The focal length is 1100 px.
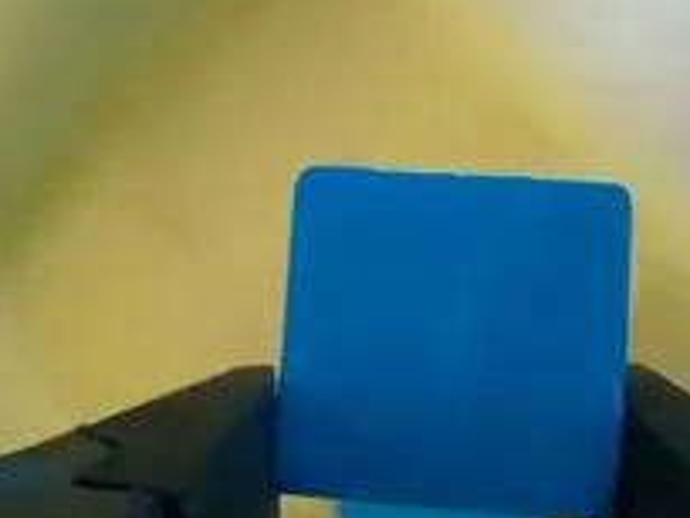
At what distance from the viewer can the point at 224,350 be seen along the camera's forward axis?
209 millimetres

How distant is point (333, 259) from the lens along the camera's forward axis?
98 mm

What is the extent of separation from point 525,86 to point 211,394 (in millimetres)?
107

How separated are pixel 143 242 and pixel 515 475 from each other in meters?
0.13

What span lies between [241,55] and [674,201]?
3.18 inches

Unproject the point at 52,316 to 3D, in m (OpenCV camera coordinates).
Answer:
(-0.059, 0.011, 0.219)

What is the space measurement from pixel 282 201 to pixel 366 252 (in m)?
0.11

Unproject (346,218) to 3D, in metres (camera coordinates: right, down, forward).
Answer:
(0.000, -0.004, 0.098)

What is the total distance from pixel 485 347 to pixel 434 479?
0.01 metres

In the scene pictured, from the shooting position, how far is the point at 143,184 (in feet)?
0.69

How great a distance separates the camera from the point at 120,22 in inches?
7.13

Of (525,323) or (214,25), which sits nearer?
(525,323)

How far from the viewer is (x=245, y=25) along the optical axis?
19.9 centimetres

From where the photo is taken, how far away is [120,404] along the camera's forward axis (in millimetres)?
216

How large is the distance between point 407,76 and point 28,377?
0.322 ft

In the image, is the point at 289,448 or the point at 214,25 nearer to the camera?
the point at 289,448

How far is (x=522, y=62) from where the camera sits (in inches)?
7.37

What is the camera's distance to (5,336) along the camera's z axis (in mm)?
222

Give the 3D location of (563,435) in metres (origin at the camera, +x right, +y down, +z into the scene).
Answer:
(0.019, 0.015, 0.094)

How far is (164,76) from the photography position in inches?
7.98
